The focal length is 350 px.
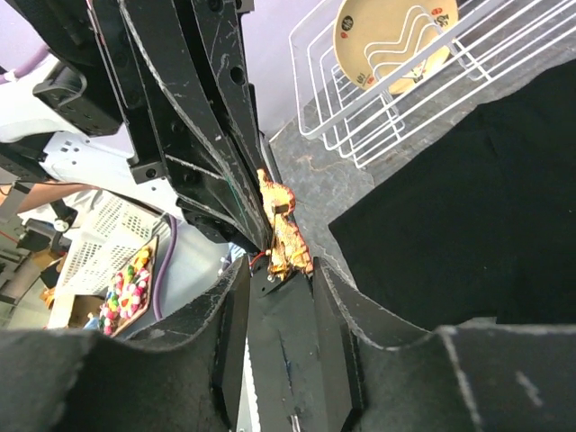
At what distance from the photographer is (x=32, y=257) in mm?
4474

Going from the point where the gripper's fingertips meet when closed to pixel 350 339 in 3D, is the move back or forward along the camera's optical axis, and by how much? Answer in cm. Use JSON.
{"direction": "back", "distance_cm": 8.1}

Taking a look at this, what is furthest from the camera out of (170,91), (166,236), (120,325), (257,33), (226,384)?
(166,236)

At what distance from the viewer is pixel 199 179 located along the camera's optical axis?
0.669 ft

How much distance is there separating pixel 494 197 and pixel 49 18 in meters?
0.37

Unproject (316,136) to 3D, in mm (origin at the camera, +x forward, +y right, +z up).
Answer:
(402, 34, 92)

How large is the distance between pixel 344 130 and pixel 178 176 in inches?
15.81

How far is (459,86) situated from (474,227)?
19.9 centimetres

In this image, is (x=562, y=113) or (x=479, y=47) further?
(x=479, y=47)

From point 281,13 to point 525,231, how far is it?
1.798ft

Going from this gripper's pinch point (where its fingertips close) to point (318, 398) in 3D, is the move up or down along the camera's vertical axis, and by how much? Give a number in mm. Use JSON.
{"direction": "down", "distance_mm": 166}

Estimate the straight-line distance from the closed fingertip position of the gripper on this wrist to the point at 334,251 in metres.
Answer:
0.31

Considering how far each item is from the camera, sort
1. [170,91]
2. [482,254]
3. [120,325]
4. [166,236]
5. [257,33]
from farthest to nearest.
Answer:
[166,236]
[120,325]
[257,33]
[482,254]
[170,91]

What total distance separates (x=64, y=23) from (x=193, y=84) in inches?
4.69

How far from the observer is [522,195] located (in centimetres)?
31.1

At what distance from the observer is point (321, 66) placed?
61.7 cm

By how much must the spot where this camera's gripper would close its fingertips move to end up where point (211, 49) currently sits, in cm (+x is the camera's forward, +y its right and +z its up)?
(1.4, -3.3, 9.9)

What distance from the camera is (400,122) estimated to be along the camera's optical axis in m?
0.47

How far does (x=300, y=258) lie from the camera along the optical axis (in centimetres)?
13.7

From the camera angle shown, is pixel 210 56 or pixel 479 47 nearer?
pixel 210 56

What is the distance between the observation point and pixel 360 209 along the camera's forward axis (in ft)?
1.45

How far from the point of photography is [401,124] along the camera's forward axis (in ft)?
1.53

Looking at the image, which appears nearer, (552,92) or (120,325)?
(552,92)

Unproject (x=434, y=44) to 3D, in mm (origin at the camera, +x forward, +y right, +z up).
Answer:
(332, 141, 164)

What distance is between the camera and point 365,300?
0.320 feet

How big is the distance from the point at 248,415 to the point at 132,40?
15.91 inches

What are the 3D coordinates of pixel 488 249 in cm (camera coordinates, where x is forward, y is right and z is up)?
(31.0, 18.0, -2.9)
